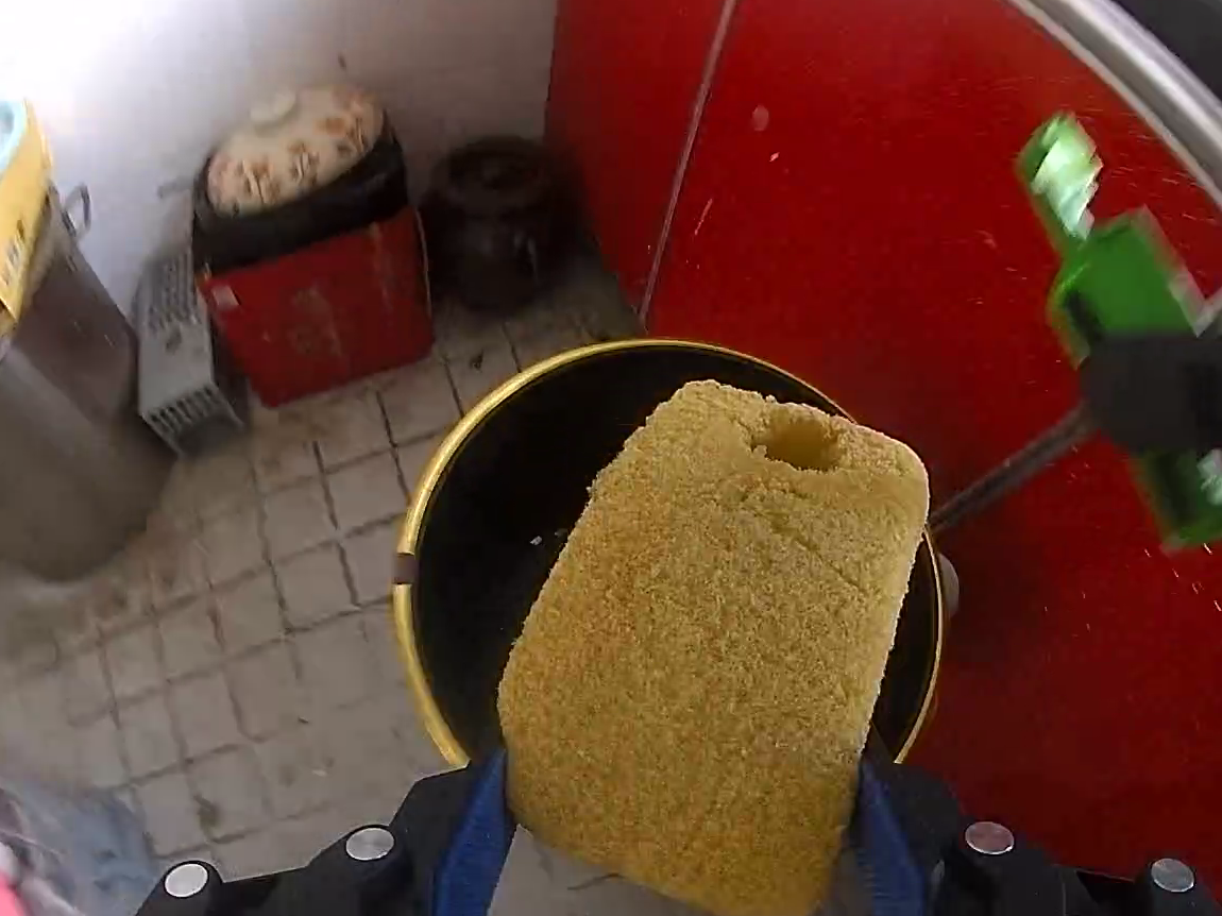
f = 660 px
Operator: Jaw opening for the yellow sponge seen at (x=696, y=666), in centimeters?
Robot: Approx. 6.2 cm.
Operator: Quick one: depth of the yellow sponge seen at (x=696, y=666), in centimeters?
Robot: Approx. 10.7 cm.
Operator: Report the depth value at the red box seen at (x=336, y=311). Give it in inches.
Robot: Approx. 26.7 in.
